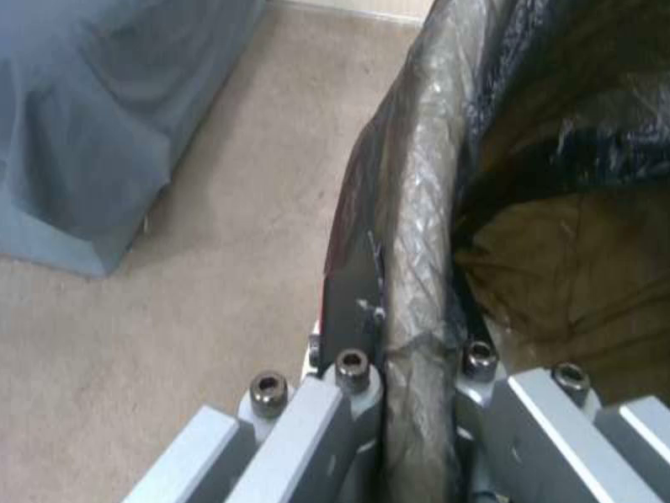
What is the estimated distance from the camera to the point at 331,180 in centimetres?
77.8

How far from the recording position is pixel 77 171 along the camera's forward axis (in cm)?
47.8

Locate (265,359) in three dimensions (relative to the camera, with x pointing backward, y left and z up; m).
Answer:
(-0.576, 0.098, -0.115)

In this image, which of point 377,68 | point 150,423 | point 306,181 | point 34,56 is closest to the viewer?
point 34,56

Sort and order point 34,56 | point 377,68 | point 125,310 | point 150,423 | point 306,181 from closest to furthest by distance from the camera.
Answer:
1. point 34,56
2. point 150,423
3. point 125,310
4. point 306,181
5. point 377,68

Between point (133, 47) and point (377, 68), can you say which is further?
point (377, 68)

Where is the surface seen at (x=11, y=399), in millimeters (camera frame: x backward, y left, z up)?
(-535, 431, -148)

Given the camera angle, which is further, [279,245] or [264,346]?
[279,245]

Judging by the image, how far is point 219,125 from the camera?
86.1 centimetres

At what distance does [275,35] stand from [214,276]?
0.609 m

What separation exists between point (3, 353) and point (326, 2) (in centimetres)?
94.1

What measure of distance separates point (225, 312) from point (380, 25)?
30.21 inches

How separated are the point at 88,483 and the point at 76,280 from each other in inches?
10.25

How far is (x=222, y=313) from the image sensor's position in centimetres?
61.6

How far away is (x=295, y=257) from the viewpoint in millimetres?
678

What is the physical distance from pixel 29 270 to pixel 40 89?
1.071ft

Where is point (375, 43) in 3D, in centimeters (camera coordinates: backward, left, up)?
(-105.6, -10.5, 39.8)

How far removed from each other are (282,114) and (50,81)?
1.644 ft

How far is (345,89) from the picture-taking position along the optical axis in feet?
3.091

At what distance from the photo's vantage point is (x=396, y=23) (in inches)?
43.82

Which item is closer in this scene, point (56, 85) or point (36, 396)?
point (56, 85)

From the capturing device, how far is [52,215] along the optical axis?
1.573 ft

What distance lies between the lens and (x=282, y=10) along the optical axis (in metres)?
1.137
